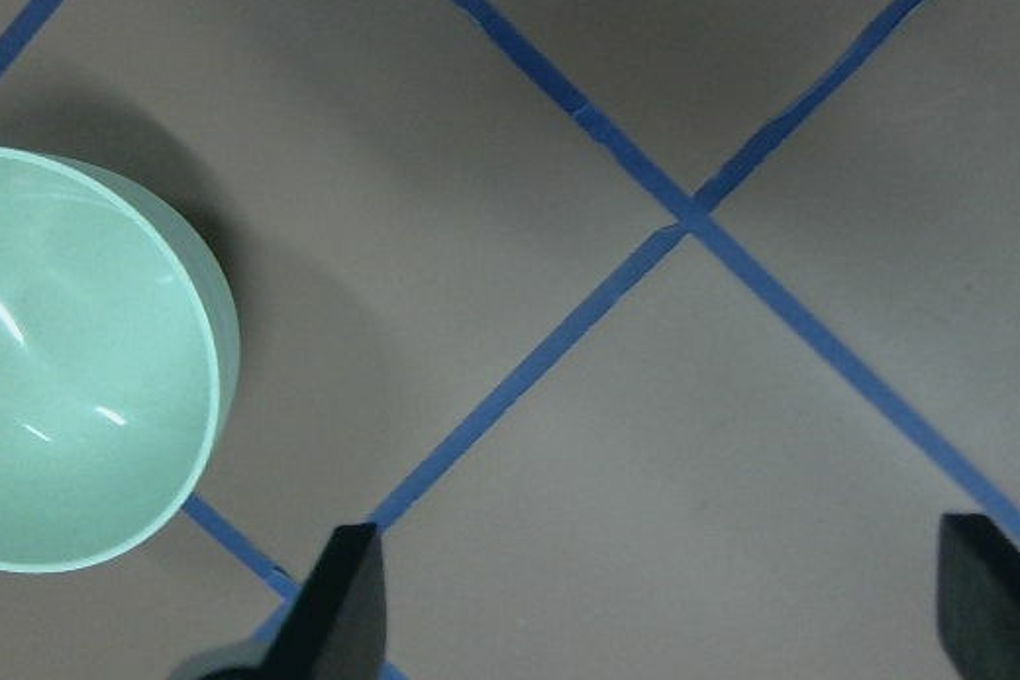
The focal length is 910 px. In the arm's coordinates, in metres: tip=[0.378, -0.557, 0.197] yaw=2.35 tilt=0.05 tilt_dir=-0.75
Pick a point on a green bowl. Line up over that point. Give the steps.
Green bowl: pixel (93, 306)
Spot straight below the gripper: (644, 299)
Offset right in the image: about -0.217 m
Offset up in the image: about 0.002 m
Image right, in the arm's axes = (cos(yaw), sin(yaw)) = (cos(2.35), sin(2.35)) = (-0.703, 0.711)
Image up, in the arm's axes = (-sin(yaw), cos(yaw)) = (-0.711, -0.703)
Move = offset right * image right + offset up * image up = -0.217 * (-0.703, 0.711) + 0.002 * (-0.711, -0.703) = (0.151, -0.156) m
Target = tip + move = (0.378, -0.557) + (0.151, -0.156) = (0.529, -0.713) m
Length of the move = sqrt(0.151^2 + (-0.156)^2) = 0.217 m
Lined up before moving (within 0.02 m)? 0.217 >= 0.02, so no
